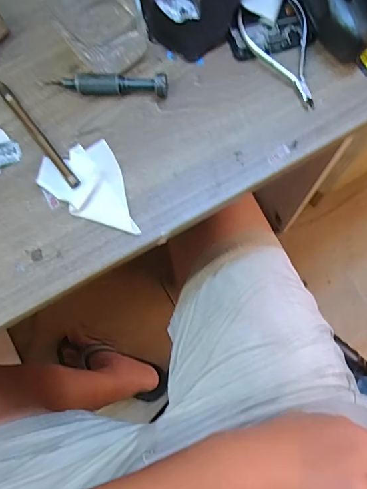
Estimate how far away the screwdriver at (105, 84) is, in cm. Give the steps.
Edges: (43, 85), (168, 85)
Actual span across the line of sight ≈ 10.2 cm
Apparent span = 168 - 43 = 125 px
Focal length ≈ 420 px
Depth = focal length · actual span / apparent span = 420 · 10.2 / 125 = 34.3 cm
